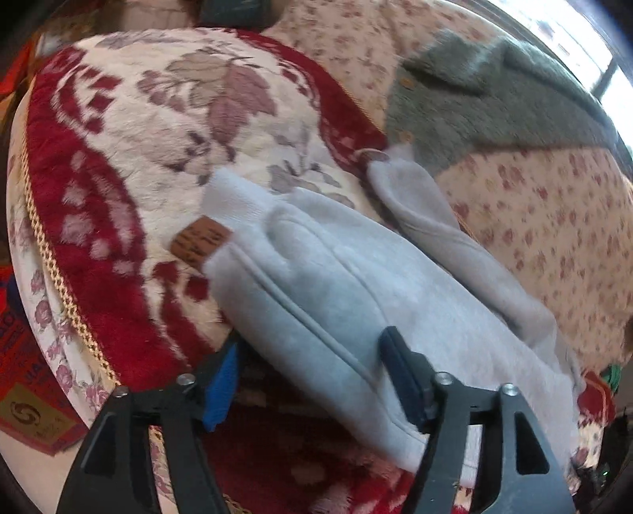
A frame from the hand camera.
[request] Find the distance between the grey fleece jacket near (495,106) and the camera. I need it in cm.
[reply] Depth: 28.5 centimeters.
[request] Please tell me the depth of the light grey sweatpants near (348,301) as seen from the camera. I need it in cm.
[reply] Maybe 12.1 centimeters.
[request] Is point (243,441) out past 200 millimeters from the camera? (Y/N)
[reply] N
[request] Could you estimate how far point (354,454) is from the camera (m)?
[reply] Around 0.121 meters.
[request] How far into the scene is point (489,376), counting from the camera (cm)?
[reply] Its depth is about 17.5 centimeters.
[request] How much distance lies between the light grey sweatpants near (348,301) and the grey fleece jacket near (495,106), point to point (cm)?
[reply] approx 48.0 centimeters
